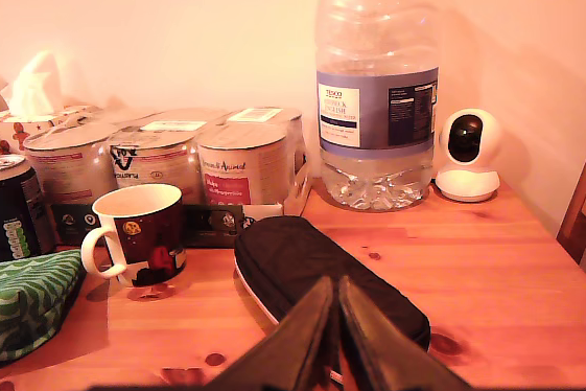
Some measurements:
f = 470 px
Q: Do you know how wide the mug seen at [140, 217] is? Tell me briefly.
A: Something like 8.7 cm.
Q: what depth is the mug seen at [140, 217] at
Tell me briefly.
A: About 44.6 cm from the camera.
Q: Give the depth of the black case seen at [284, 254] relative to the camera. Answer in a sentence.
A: I'd estimate 44.7 cm.
